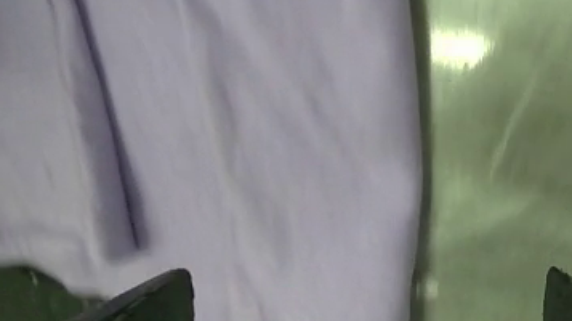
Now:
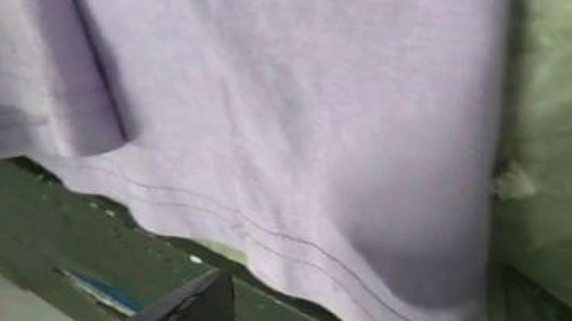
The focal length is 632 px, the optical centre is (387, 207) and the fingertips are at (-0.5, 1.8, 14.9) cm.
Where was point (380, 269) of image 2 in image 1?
out of view
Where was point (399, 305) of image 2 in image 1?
out of view
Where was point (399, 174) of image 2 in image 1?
[353, 281]
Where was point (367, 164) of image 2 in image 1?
[332, 275]
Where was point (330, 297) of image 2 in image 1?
out of view
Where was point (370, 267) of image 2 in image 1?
out of view
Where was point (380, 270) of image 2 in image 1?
out of view
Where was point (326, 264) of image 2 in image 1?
out of view
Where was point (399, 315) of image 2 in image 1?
out of view
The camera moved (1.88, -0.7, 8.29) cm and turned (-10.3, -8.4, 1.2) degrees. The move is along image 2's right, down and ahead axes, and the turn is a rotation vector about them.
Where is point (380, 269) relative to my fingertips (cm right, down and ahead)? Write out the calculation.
In image 1: out of view, so can't triangulate
Depth ≈ 15.5 cm
Right of the camera = (x - centre x) · depth / focal length = (380 - 387) · 15.5 / 632 = -0.2 cm
Down from the camera = (y - centre y) · depth / focal length = (269 - 207) · 15.5 / 632 = 1.5 cm
Offset = (right, down, depth) - fingertips = (-0.2, 1.5, 15.5) - (-0.5, 1.8, 14.9) = (0.3, -0.3, 0.6) cm
Would the fingertips close on that exact spot? maybe
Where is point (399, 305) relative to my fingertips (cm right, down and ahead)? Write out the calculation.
In image 1: out of view, so can't triangulate
Depth ≈ 15.5 cm
Right of the camera = (x - centre x) · depth / focal length = (399 - 387) · 15.5 / 632 = 0.3 cm
Down from the camera = (y - centre y) · depth / focal length = (305 - 207) · 15.5 / 632 = 2.4 cm
Offset = (right, down, depth) - fingertips = (0.3, 2.4, 15.5) - (-0.5, 1.8, 14.9) = (0.8, 0.6, 0.6) cm
Would the fingertips close on that exact spot? yes
